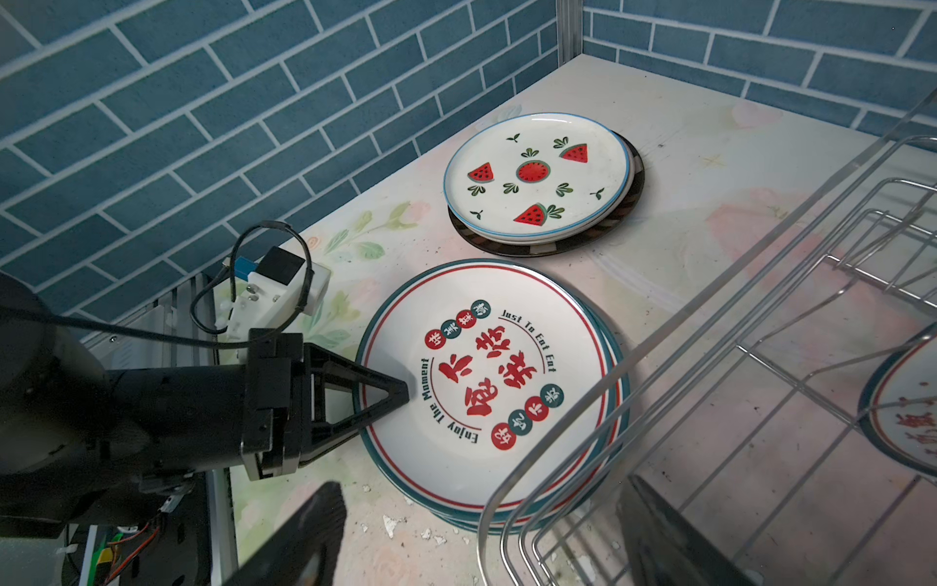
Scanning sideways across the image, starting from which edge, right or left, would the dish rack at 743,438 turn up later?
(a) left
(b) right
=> (a) left
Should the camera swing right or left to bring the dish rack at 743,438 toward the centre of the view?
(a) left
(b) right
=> (b) right
